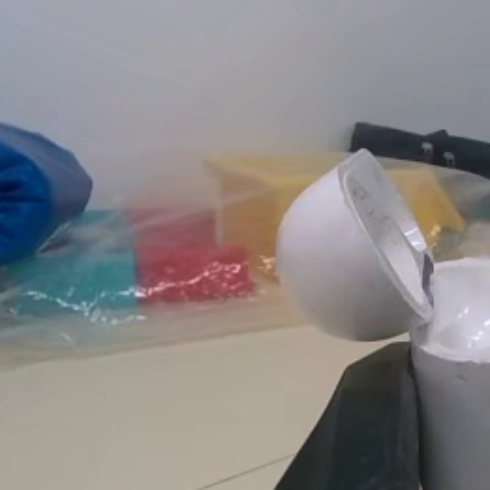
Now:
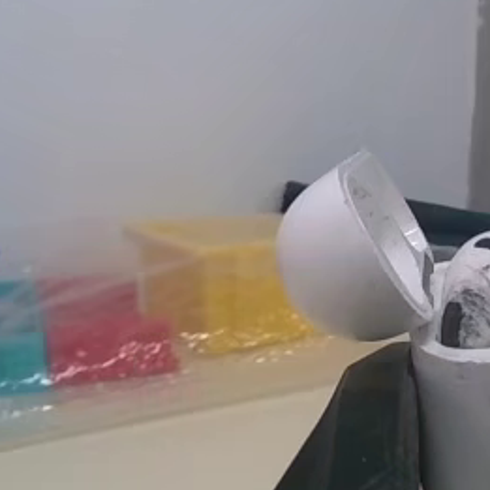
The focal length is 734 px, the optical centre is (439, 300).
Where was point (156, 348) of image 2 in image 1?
[236, 268]
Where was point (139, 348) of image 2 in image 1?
[221, 268]
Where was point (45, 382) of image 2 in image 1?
[139, 294]
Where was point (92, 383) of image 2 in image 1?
[180, 298]
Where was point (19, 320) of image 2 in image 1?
[114, 240]
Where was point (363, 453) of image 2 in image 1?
on the gripper
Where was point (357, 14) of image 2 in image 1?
out of view
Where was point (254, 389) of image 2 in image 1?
hidden
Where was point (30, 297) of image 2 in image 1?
[122, 221]
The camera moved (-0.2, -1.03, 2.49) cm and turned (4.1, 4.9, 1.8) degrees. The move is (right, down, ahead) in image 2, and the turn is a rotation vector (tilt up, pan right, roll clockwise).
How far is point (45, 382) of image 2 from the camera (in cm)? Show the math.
Match in image 1: (139, 294)
Lens distortion: too large to triangulate
Estimated depth ≈ 40.0 cm
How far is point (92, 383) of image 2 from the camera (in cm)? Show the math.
Match in image 1: (180, 298)
Lens distortion: small
Without the rotation = (180, 298) rotated by (-4.1, -4.9, -1.8) degrees = (107, 361)
Disparity in y = 361 - 383 = -22 px
Pixels from centre = 361 - 300 = 61 px
Depth = (focal length × move down - pixels from centre × move ahead) / disparity = (734 × (-1.03) - 61 × 2.49) / (-22) = (-756.02 - 151.89) / (-22) = -907.91 / (-22) = 41.3 cm
